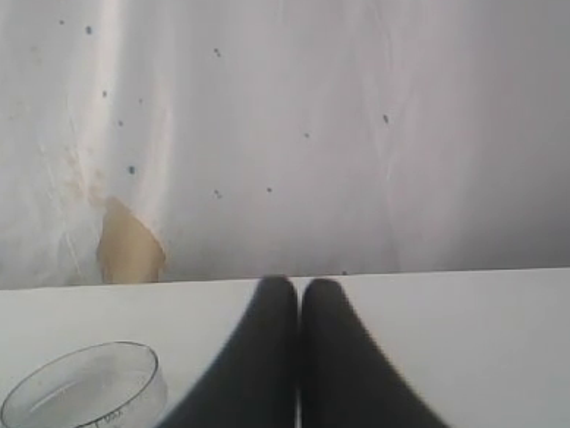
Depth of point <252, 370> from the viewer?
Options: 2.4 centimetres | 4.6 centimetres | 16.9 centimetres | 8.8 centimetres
8.8 centimetres
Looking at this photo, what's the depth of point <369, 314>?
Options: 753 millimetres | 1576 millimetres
753 millimetres
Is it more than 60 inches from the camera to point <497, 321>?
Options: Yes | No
No
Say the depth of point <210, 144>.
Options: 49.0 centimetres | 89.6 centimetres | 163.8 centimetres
89.6 centimetres
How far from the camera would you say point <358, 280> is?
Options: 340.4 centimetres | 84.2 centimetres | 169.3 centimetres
84.2 centimetres
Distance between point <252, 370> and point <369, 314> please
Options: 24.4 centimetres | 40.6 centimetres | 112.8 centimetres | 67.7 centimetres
67.7 centimetres
